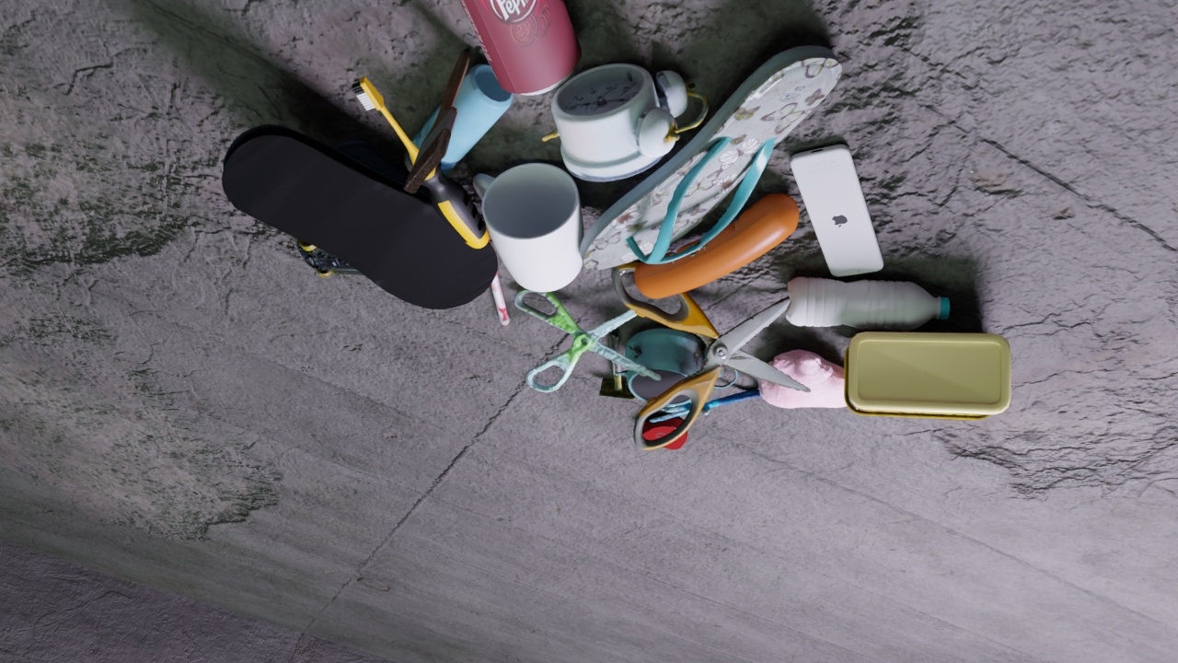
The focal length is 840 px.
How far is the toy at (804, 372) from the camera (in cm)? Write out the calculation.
Edges: (758, 382), (845, 382)
Real size parallel to the image plane ~ 8.7 cm
Size in the image = 845 - 758 = 87 px
Distance from the camera = focal length * real size / size in the image = 840 * 8.7 / 87 = 84.0 cm
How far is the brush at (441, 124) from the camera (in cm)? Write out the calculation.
Edges: (470, 51), (408, 193)
Real size parallel to the image plane ~ 10.9 cm
Size in the image = sqrt((470 - 408)**2 + (193 - 51)**2) = 155 px
Distance from the camera = focal length * real size / size in the image = 840 * 10.9 / 155 = 59.1 cm
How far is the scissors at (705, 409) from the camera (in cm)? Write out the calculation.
Edges: (650, 418), (760, 395)
Real size parallel to the image plane ~ 12.2 cm
Size in the image = sqrt((760 - 650)**2 + (418 - 395)**2) = 112 px
Distance from the camera = focal length * real size / size in the image = 840 * 12.2 / 112 = 91.5 cm
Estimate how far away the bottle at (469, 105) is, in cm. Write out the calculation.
Edges: (492, 71), (420, 149)
Real size parallel to the image plane ~ 8.6 cm
Size in the image = sqrt((492 - 420)**2 + (149 - 71)**2) = 106 px
Distance from the camera = focal length * real size / size in the image = 840 * 8.6 / 106 = 68.2 cm
